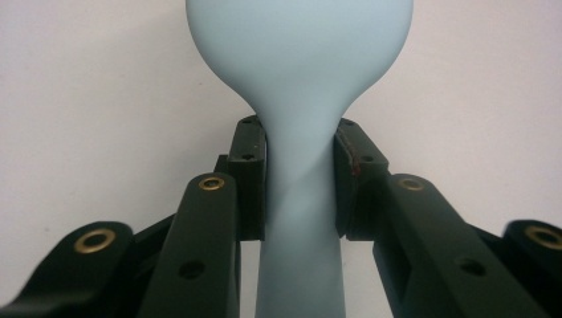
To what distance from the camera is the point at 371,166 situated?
0.079 meters

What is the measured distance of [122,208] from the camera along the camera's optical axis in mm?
154

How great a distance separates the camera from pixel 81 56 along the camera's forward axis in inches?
7.29

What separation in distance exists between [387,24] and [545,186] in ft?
0.669

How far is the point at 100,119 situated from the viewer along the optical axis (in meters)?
0.171

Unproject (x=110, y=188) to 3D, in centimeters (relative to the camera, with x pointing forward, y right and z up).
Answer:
(15.7, -9.4, -1.6)

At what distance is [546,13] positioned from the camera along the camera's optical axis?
276 millimetres

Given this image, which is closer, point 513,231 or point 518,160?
point 513,231

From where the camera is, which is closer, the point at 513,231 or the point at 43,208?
the point at 513,231

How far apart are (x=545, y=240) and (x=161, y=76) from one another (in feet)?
0.653

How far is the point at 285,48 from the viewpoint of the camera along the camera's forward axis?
0.268 ft

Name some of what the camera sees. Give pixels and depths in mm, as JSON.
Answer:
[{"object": "hairbrush", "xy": [301, 100], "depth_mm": 88}]

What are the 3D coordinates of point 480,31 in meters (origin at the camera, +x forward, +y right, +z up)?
(0.253, 0.177, 0.114)

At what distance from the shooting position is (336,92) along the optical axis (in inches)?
3.42

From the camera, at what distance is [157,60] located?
0.630ft

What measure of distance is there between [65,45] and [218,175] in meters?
0.181

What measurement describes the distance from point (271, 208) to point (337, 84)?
4.4 centimetres

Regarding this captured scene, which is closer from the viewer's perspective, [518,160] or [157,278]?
[157,278]
